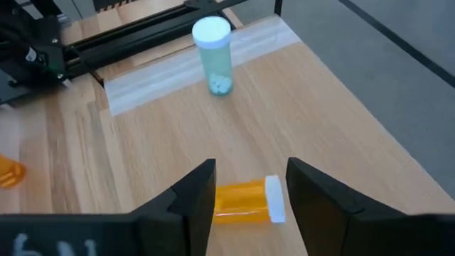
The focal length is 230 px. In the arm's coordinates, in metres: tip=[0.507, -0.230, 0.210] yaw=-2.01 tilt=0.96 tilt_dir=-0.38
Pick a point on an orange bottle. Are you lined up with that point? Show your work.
Orange bottle: pixel (244, 199)
Going straight down, the gripper lands at: (253, 197)
Gap right in the picture: about -0.005 m
Gap up in the picture: about 0.000 m
Picture right, in the arm's axes = (cos(yaw), sin(yaw)) = (cos(-2.01), sin(-2.01)) = (-0.425, -0.905)
Picture up, in the arm's axes = (-sin(yaw), cos(yaw)) = (0.905, -0.425)
Move = gap right * picture right + gap up * picture up = -0.005 * (-0.425, -0.905) + 0.000 * (0.905, -0.425) = (0.002, 0.005) m
Target = tip + move = (0.507, -0.230) + (0.002, 0.005) = (0.509, -0.225) m
Distance to move = sqrt(0.002^2 + 0.005^2) = 0.005 m
Lined up (within 0.02 m)? 0.005 < 0.02, so yes
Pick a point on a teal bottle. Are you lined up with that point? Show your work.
Teal bottle: pixel (212, 52)
Going straight down, the gripper lands at: (253, 197)
Gap right in the picture: about -0.024 m
Gap up in the picture: about 0.091 m
Picture right, in the arm's axes = (cos(yaw), sin(yaw)) = (cos(-2.01), sin(-2.01)) = (-0.425, -0.905)
Picture up, in the arm's axes = (-sin(yaw), cos(yaw)) = (0.905, -0.425)
Move = gap right * picture right + gap up * picture up = -0.024 * (-0.425, -0.905) + 0.091 * (0.905, -0.425) = (0.093, -0.017) m
Target = tip + move = (0.507, -0.230) + (0.093, -0.017) = (0.600, -0.247) m
Distance to move = sqrt(0.093^2 + (-0.017)^2) = 0.095 m
Lined up (within 0.02 m)? 0.095 >= 0.02, so no
